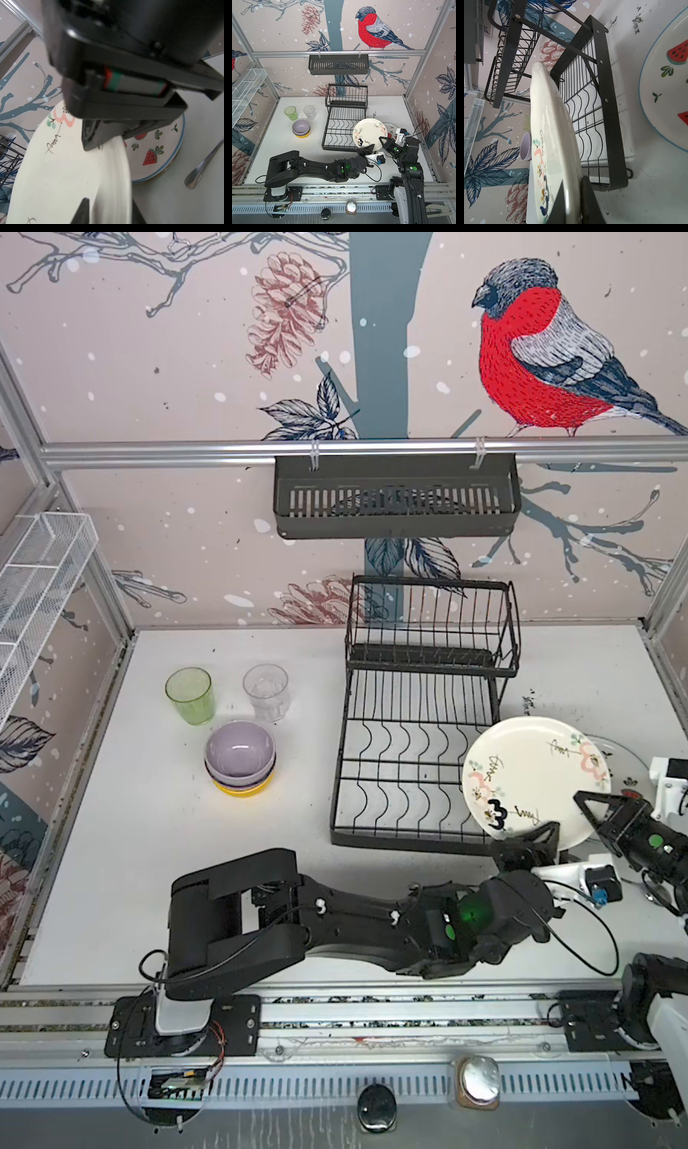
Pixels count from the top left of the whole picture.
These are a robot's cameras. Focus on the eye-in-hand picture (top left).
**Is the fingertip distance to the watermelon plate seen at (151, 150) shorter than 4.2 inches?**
no

